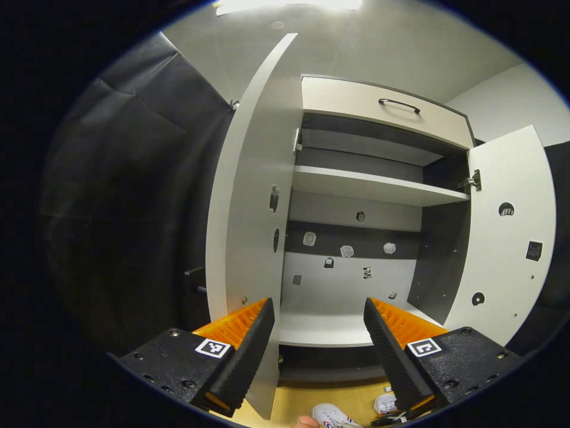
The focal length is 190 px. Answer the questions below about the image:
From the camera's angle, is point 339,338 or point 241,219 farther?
point 339,338

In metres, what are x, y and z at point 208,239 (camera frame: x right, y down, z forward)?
(-0.045, 0.017, 0.104)

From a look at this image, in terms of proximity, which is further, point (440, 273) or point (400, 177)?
point (400, 177)

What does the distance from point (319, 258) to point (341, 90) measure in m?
0.563

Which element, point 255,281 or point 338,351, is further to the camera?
point 338,351

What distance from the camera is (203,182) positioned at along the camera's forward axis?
610 mm

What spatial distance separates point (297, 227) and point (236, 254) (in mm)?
509

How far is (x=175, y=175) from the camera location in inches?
22.73

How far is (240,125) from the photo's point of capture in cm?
10.6

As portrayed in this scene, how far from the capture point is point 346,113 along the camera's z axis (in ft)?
1.090

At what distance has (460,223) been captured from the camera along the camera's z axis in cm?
33.4

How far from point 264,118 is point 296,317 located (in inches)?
24.21

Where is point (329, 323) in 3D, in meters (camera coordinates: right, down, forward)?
(0.125, 0.392, 0.492)

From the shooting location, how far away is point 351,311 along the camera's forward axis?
0.576 metres

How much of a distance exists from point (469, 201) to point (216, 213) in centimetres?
52.4

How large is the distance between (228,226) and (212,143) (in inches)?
27.23

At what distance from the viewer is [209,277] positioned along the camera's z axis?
0.103 m

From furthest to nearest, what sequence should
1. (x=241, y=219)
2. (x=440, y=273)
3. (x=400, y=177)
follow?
(x=400, y=177) > (x=440, y=273) > (x=241, y=219)

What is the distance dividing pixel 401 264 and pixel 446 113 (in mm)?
575

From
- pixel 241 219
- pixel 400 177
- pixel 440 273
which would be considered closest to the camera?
pixel 241 219

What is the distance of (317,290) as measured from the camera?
61.7 cm

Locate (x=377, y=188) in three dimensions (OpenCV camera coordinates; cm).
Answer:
(21.4, -6.9, 40.3)

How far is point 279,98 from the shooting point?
0.155m
